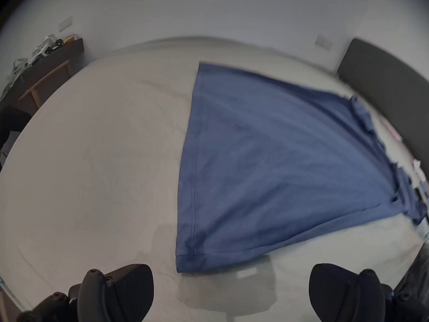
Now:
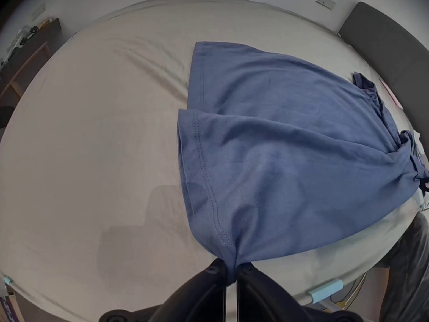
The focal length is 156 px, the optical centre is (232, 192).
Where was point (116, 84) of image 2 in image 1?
[130, 123]
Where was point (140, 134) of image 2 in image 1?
[151, 181]
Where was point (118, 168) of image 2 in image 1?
[126, 212]
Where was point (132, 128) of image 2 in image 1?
[143, 172]
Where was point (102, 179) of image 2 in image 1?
[110, 220]
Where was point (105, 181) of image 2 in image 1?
[112, 223]
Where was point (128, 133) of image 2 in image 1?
[139, 177]
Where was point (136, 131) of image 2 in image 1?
[147, 177]
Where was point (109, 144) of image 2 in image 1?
[119, 186]
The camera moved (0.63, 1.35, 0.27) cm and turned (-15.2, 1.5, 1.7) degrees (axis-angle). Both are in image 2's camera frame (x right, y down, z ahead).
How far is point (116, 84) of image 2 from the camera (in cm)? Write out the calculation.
Match in image 1: (130, 123)
Lens distortion: too large to triangulate
Depth ≈ 16.7 cm
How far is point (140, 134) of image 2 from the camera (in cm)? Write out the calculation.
Match in image 1: (151, 181)
Lens distortion: too large to triangulate
Depth ≈ 15.8 cm
